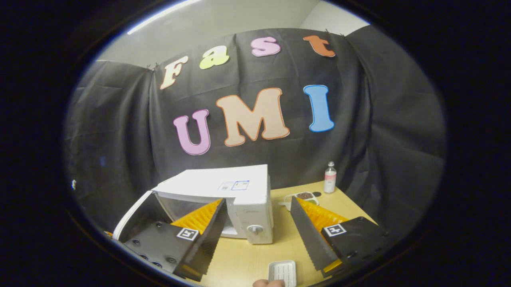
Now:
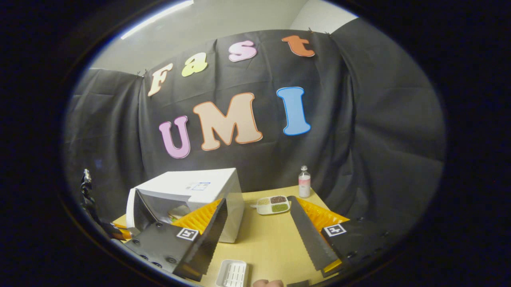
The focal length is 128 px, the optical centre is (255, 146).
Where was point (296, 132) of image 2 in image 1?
[321, 129]
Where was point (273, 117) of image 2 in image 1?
[299, 114]
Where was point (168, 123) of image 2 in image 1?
[185, 118]
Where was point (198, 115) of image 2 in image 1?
[222, 109]
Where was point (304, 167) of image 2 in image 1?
[331, 163]
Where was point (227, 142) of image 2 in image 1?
[253, 137]
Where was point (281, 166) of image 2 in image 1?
[306, 162]
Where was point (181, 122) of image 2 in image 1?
[201, 116]
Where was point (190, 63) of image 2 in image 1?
[209, 56]
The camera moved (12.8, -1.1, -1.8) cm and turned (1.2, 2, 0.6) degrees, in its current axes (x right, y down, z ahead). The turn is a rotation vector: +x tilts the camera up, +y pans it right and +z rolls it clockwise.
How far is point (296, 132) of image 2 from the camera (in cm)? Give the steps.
Match in image 1: (321, 129)
Lens distortion: too large to triangulate
Estimated depth ≈ 71.7 cm
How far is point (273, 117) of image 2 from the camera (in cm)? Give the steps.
Match in image 1: (299, 114)
Lens distortion: too large to triangulate
Estimated depth ≈ 70.8 cm
